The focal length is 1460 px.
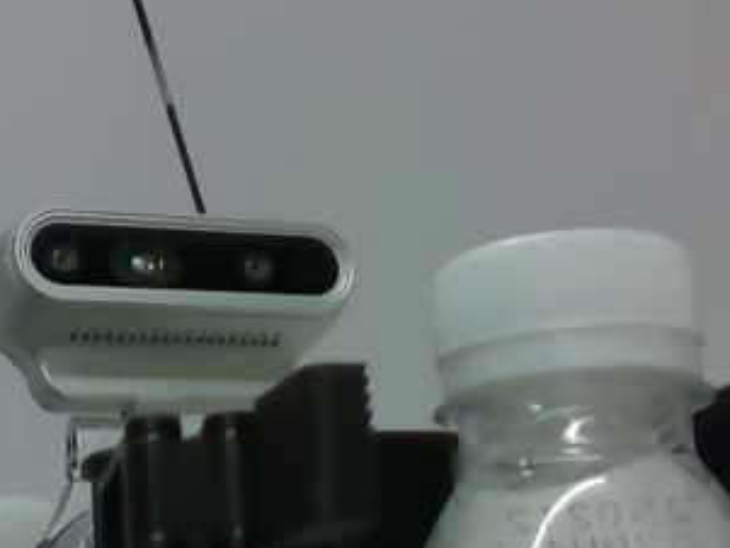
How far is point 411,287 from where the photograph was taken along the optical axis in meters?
0.784

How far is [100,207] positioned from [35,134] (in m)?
0.050

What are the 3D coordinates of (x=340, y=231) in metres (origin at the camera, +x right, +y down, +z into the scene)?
(-0.013, -0.022, 0.780)

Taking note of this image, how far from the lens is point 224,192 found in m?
0.776

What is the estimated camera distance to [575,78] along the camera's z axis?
2.576 ft

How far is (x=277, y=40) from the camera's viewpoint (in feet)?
2.538

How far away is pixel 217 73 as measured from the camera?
77.3 centimetres

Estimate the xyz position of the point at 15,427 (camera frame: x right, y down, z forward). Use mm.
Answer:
(-182, 80, 752)

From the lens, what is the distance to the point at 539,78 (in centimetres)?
78.4

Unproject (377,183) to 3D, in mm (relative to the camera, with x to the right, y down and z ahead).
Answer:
(6, -48, 781)

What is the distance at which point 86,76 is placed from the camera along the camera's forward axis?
29.90 inches

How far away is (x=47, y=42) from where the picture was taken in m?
0.756

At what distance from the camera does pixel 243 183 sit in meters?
0.777
